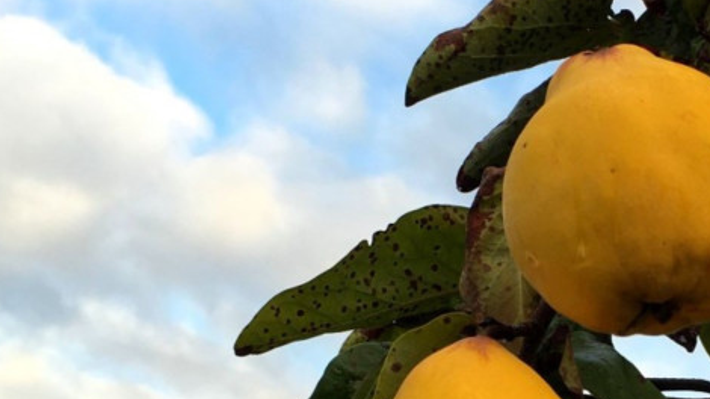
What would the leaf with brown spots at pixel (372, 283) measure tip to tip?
0.086 metres
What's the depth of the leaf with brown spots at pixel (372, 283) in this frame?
0.736 metres
